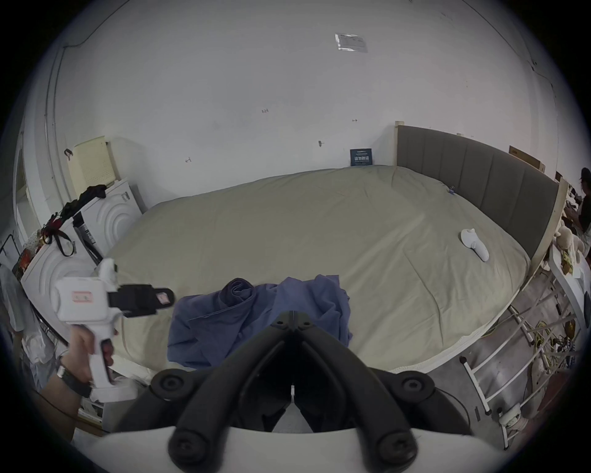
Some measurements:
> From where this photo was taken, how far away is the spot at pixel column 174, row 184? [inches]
46.0 inches
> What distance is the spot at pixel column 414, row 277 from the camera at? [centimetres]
35.1 centimetres
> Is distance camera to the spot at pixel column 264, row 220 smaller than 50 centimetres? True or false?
False
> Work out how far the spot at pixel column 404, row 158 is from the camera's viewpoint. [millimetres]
992 millimetres
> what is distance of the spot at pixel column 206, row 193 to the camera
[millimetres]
1119 millimetres
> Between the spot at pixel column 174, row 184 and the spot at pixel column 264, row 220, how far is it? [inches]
42.7 inches
